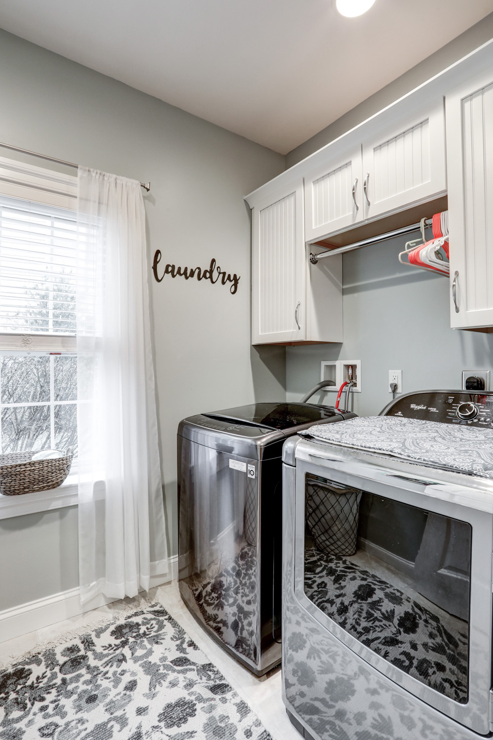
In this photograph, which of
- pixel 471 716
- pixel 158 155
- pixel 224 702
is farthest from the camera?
pixel 158 155

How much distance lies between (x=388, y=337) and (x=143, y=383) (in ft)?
4.26

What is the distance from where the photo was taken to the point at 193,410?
221 cm

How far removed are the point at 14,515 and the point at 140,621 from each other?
0.76 m

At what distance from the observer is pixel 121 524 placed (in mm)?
1791

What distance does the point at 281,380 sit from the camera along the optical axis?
263 cm

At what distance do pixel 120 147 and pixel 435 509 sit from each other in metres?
2.12

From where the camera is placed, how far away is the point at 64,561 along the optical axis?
1.78 metres

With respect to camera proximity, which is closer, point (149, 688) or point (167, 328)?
point (149, 688)

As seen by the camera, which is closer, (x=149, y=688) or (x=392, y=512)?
(x=392, y=512)

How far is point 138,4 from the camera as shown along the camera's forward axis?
1.49m

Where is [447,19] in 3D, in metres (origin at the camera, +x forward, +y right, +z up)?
(1.54, 0.84, 1.46)

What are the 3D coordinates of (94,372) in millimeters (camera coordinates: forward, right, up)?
(1780, -728, -11)

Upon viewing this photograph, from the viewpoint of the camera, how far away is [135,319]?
1873mm

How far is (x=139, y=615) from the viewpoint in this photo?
70.2 inches

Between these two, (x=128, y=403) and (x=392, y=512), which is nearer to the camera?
(x=392, y=512)

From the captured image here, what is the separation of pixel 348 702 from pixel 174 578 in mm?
1317

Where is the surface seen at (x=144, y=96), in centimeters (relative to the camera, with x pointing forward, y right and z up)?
(201, -55, 148)

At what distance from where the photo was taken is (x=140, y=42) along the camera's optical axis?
66.0 inches

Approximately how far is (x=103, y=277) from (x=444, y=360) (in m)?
1.66

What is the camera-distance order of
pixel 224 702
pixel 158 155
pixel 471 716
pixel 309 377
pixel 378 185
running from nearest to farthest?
pixel 471 716, pixel 224 702, pixel 378 185, pixel 158 155, pixel 309 377

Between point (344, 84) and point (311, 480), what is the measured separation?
2.00 metres

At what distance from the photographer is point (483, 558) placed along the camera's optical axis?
0.72m
